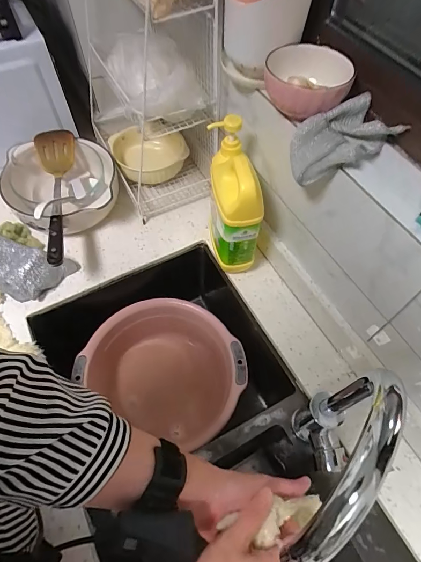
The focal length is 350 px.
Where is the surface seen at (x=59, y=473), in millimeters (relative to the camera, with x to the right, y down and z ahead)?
(-126, 161, 293)

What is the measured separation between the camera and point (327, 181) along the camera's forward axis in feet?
1.543

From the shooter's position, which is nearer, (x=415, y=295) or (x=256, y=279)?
(x=415, y=295)

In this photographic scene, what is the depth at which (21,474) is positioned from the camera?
0.283 m

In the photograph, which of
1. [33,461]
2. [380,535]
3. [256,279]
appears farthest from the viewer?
[256,279]

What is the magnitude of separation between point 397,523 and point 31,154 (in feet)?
3.025

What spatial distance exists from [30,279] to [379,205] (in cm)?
56.6

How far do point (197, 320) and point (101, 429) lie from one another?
1.464ft

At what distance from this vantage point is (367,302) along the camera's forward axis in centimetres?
50.6

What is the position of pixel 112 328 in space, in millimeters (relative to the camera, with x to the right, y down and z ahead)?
(-212, 103, 755)

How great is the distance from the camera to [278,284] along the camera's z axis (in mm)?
671

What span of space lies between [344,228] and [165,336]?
0.474 meters

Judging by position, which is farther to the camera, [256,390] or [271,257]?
[256,390]

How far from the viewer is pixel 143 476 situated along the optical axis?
0.334m

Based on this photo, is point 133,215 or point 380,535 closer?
point 380,535

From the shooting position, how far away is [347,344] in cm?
56.5

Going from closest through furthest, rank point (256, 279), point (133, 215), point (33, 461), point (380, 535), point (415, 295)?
point (33, 461), point (415, 295), point (380, 535), point (256, 279), point (133, 215)

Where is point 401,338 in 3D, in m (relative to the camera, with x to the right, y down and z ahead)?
(0.259, 0.078, 0.476)

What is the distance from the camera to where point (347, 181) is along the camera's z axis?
17.55 inches

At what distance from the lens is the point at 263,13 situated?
484 mm

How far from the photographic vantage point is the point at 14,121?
722 mm

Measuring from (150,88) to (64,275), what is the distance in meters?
0.365

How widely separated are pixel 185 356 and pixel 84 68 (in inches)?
27.90
